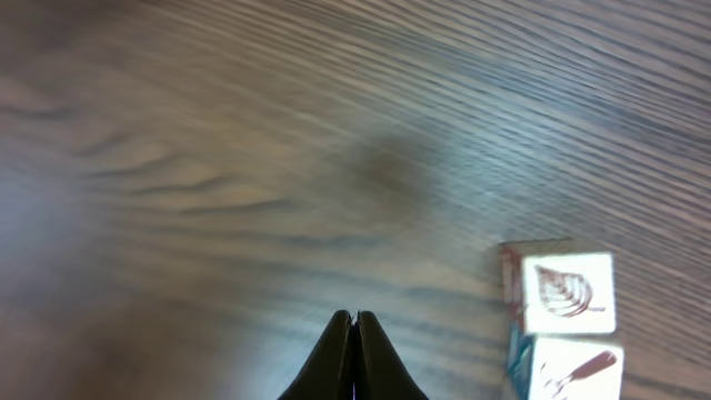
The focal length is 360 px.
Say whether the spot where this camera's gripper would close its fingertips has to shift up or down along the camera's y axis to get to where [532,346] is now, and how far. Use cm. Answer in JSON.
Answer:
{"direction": "down", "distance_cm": 2.0}

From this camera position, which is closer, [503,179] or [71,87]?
[503,179]

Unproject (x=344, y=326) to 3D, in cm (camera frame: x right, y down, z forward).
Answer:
(-0.2, 2.9, 8.1)

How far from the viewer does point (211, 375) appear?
18.4 cm

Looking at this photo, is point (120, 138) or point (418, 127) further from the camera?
point (120, 138)

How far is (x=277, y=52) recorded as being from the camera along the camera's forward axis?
0.171m

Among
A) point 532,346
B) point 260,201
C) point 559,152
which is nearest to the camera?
point 532,346

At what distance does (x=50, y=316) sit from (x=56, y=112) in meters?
0.111

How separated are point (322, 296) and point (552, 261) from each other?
10.0 cm

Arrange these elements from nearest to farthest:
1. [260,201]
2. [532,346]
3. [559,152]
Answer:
[532,346] < [559,152] < [260,201]

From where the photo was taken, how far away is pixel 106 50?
18.5cm

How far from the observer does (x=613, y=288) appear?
153 mm

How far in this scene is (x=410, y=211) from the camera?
0.165 meters

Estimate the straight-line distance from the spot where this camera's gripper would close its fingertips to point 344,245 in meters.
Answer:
0.077

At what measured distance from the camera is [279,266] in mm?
176

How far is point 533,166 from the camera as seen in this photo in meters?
0.156

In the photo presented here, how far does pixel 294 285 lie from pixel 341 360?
0.370 feet

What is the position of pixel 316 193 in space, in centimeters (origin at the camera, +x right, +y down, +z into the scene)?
(-1.7, -0.2, 17.1)

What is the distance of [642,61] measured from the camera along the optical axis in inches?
5.83

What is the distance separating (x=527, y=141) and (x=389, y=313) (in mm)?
99

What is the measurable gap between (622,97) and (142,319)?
251mm

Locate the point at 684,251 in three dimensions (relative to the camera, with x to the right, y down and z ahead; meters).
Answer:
(0.139, 0.022, 0.149)

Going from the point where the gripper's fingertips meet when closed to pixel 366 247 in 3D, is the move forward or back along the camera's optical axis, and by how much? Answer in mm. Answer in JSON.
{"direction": "forward", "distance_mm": 74}

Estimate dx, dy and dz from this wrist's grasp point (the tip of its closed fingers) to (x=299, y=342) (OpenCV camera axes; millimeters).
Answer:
(-26, 36, 81)

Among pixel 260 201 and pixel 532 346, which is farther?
pixel 260 201

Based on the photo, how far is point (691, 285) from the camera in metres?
0.149
